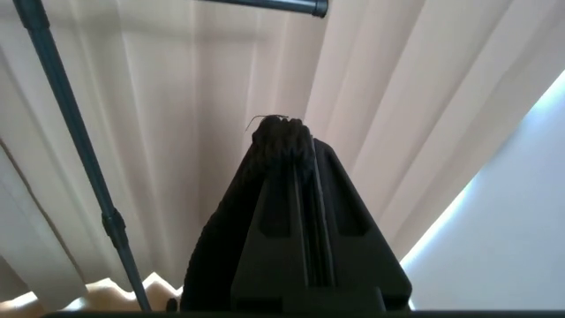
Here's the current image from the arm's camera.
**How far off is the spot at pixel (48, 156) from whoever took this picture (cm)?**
76 cm.

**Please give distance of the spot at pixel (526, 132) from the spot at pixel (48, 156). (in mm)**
1315 mm.

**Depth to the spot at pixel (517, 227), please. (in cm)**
82 cm.

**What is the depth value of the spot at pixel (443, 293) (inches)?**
43 in.

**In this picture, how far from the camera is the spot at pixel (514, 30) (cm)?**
60 cm.

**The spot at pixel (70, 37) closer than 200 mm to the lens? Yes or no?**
No.

